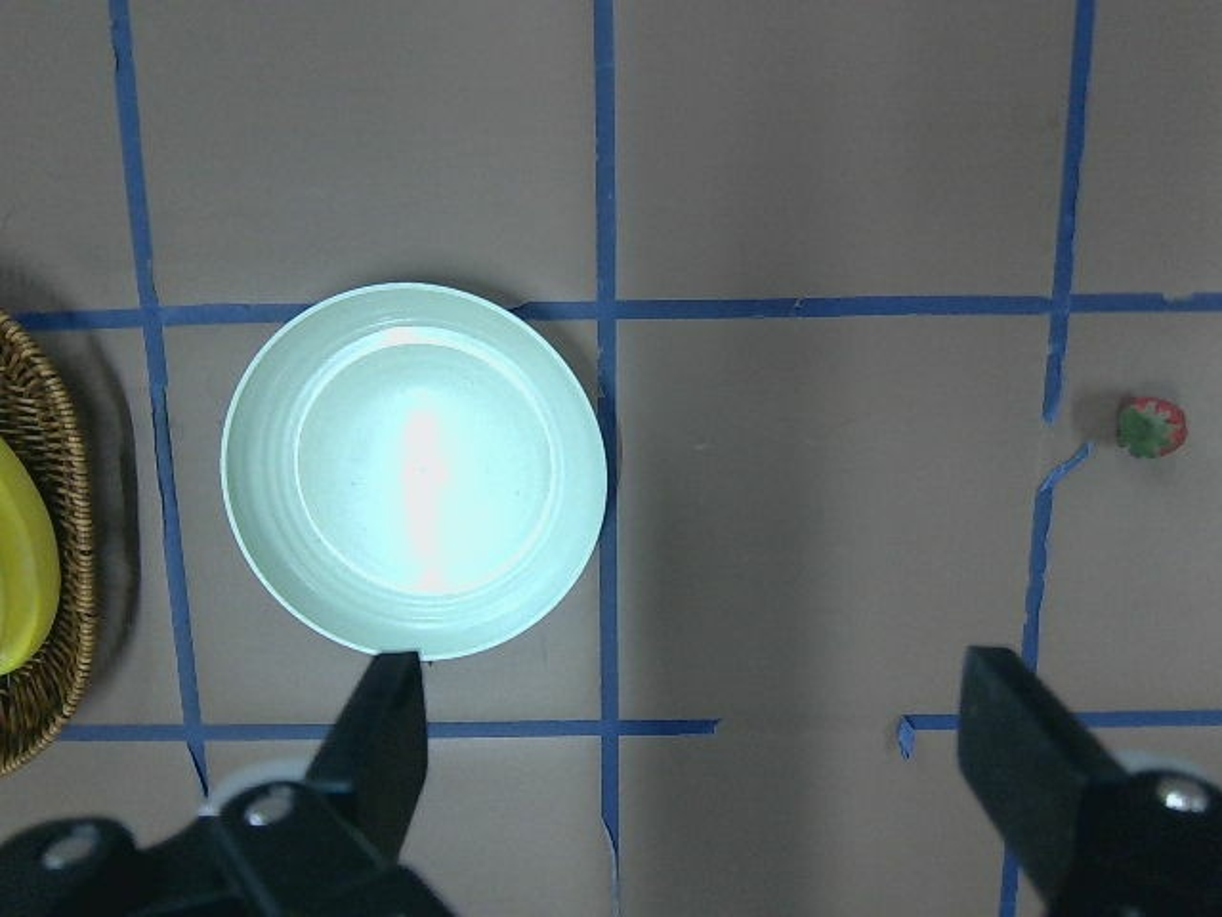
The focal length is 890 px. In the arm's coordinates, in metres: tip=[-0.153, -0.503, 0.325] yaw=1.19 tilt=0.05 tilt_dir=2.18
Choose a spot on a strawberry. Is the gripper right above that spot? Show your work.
Strawberry: pixel (1152, 428)
Going straight down, the gripper lands at: (645, 428)
Error right in the image ~ 0.258 m
Error up in the image ~ 0.000 m
Image right, in the arm's axes = (cos(yaw), sin(yaw)) = (cos(1.19), sin(1.19)) = (0.372, 0.928)
Image up, in the arm's axes = (-sin(yaw), cos(yaw)) = (-0.928, 0.372)
Move = error right * image right + error up * image up = 0.258 * (0.372, 0.928) + 0.000 * (-0.928, 0.372) = (0.096, 0.239) m
Target = tip + move = (-0.153, -0.503) + (0.096, 0.239) = (-0.057, -0.264) m
Length of the move = sqrt(0.096**2 + 0.239**2) = 0.258 m
Lined up (within 0.02 m)? 0.258 >= 0.02, so no
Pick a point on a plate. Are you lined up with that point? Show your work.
Plate: pixel (413, 467)
Going straight down, the gripper lands at: (645, 428)
Error right in the image ~ -0.124 m
Error up in the image ~ -0.018 m
Image right, in the arm's axes = (cos(yaw), sin(yaw)) = (cos(1.19), sin(1.19)) = (0.372, 0.928)
Image up, in the arm's axes = (-sin(yaw), cos(yaw)) = (-0.928, 0.372)
Move = error right * image right + error up * image up = -0.124 * (0.372, 0.928) + (-0.018) * (-0.928, 0.372) = (-0.029, -0.122) m
Target = tip + move = (-0.153, -0.503) + (-0.029, -0.122) = (-0.182, -0.625) m
Length of the move = sqrt((-0.029)**2 + (-0.122)**2) = 0.125 m
Lined up (within 0.02 m)? 0.125 >= 0.02, so no
